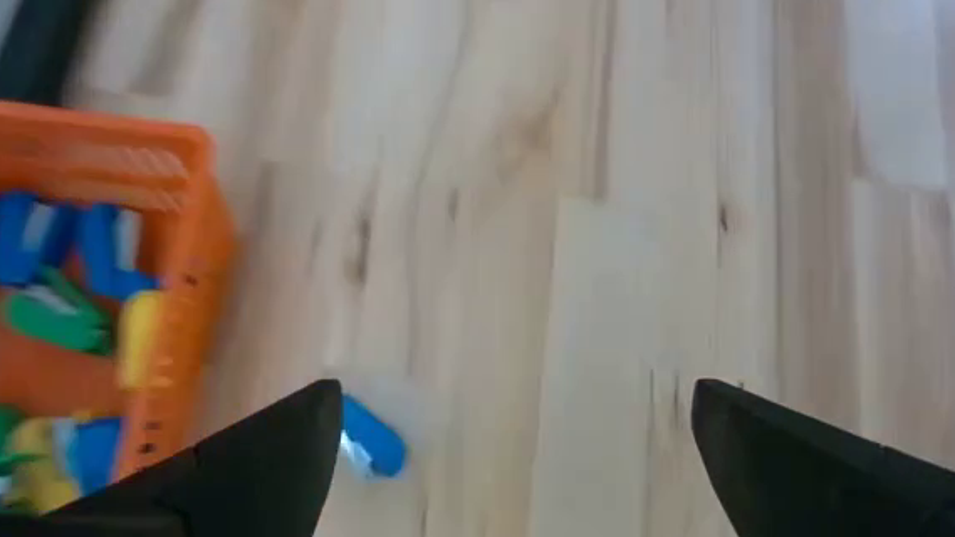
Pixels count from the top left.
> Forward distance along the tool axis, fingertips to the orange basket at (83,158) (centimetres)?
approximately 10.5 centimetres
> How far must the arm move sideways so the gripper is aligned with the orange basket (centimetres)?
left 15.2 centimetres
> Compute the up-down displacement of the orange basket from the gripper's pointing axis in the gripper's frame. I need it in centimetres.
up 3.9 centimetres
